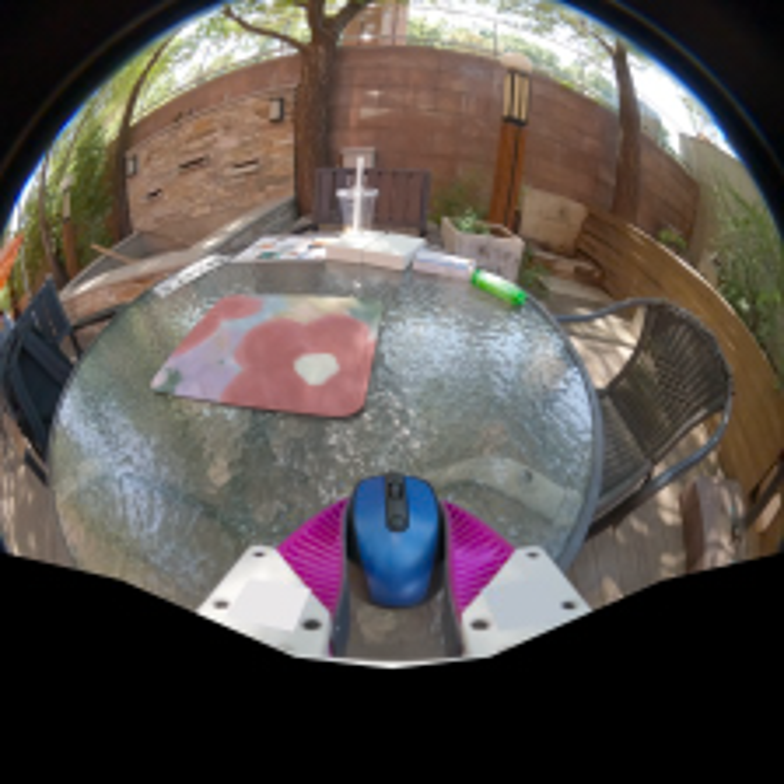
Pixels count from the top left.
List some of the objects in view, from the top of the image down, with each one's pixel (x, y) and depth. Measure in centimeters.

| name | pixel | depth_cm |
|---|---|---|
| clear plastic cup | [348, 197] | 53.2 |
| white box | [372, 246] | 49.3 |
| stone planter | [498, 250] | 154.9 |
| green bottle | [488, 281] | 44.5 |
| floral mouse pad | [274, 351] | 31.9 |

